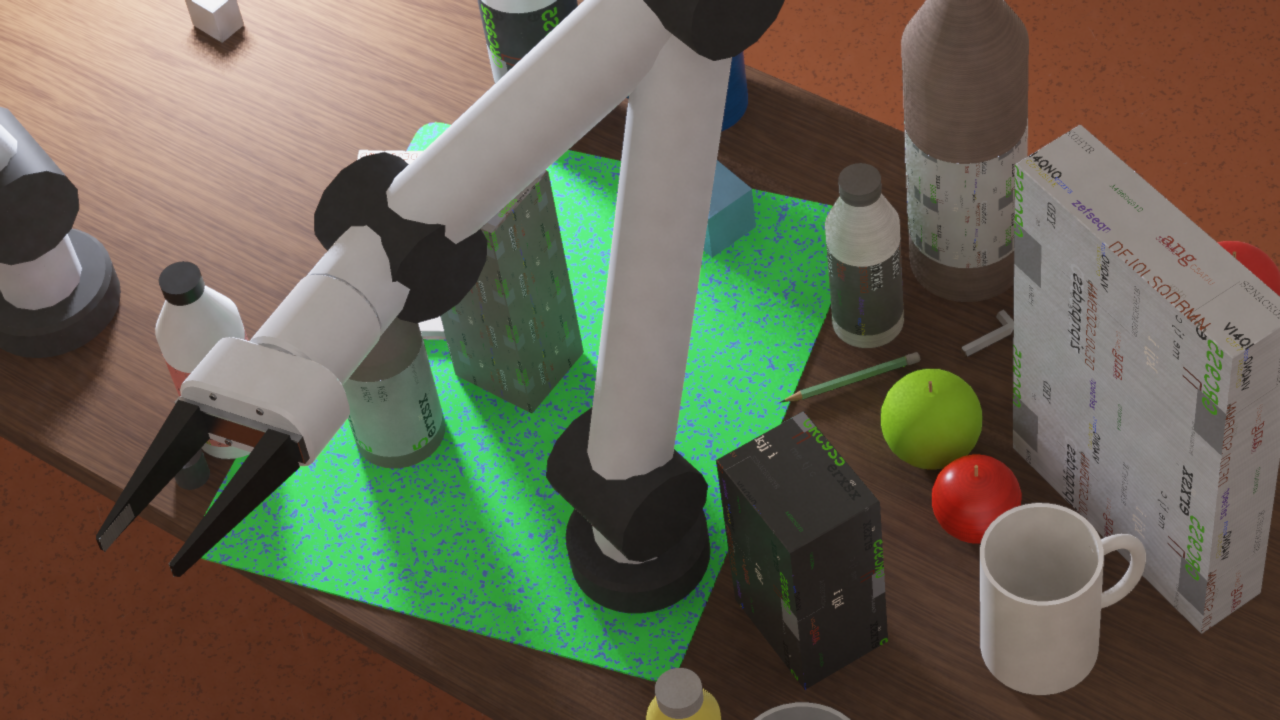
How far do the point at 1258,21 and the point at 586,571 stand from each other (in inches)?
57.60

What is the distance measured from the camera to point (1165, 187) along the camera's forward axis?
288.1 cm

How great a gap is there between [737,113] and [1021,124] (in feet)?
1.05

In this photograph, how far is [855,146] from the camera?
6.983 ft

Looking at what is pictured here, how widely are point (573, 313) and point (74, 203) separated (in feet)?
1.25

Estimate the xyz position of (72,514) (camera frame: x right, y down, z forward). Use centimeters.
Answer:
(-58.4, 15.9, 276.4)

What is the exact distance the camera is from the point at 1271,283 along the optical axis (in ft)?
6.32

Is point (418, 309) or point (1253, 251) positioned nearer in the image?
point (418, 309)

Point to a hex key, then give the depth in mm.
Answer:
[991,336], 1988 mm

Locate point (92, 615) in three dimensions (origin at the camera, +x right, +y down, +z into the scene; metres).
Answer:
(-0.547, 0.255, 2.684)

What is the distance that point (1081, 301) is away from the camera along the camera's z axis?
67.53 inches

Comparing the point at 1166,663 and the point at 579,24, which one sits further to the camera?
the point at 1166,663

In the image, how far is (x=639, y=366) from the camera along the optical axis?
1.72 metres

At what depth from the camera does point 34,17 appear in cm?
231.9

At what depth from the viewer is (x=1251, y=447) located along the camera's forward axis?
1.68 meters

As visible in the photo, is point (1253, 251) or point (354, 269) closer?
point (354, 269)

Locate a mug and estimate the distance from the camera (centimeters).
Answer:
(1046,571), 182.6 centimeters

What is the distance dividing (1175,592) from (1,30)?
1.13 metres

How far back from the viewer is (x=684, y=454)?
195.8cm
